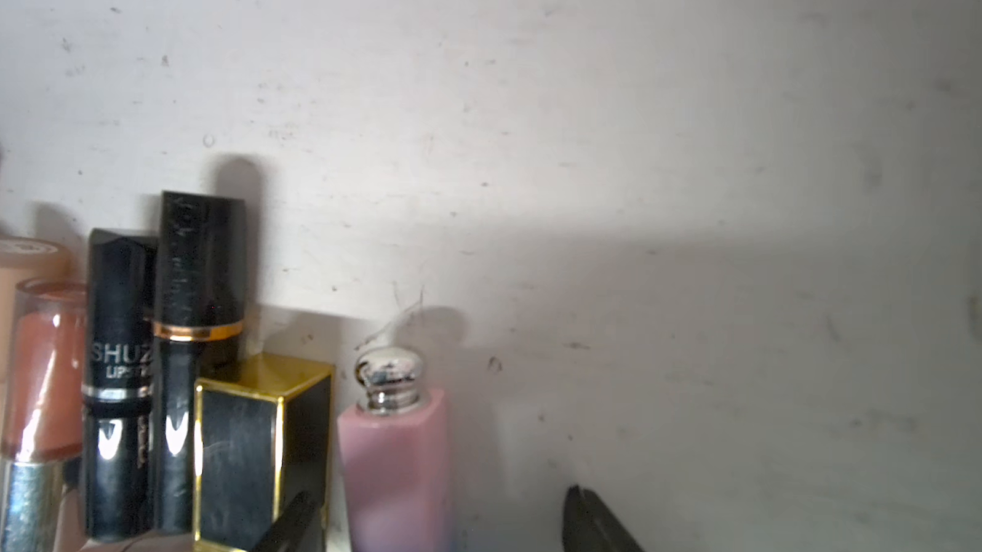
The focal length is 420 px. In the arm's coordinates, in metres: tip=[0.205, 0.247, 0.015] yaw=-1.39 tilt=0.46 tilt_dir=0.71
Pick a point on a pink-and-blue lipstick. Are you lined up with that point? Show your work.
Pink-and-blue lipstick: pixel (398, 487)
Going straight down, the gripper lands at: (443, 512)
Gap right in the picture ≈ -0.007 m
Gap up in the picture ≈ 0.009 m
Picture right, in the arm's axes = (cos(yaw), sin(yaw)) = (cos(-1.39), sin(-1.39)) = (0.180, -0.984)
Picture up, in the arm's axes = (-sin(yaw), cos(yaw)) = (0.984, 0.180)
Move = gap right × picture right + gap up × picture up = -0.007 × (0.180, -0.984) + 0.009 × (0.984, 0.180) = (0.008, 0.009) m
Target = tip + move = (0.205, 0.247) + (0.008, 0.009) = (0.213, 0.256) m
Distance to move = √(0.008² + 0.009²) = 0.012 m
Lined up (within 0.02 m)? 0.012 < 0.02, so yes
